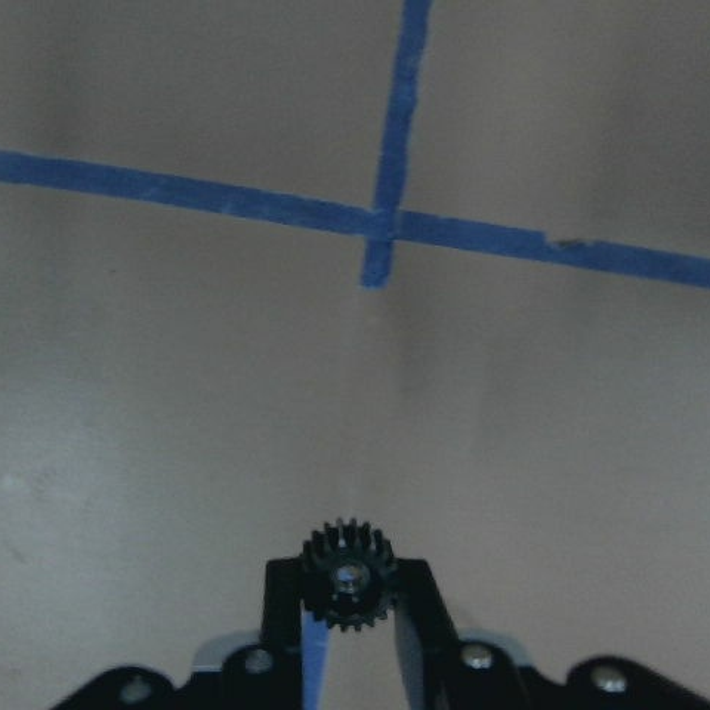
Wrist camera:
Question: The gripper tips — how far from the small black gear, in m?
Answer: 0.014

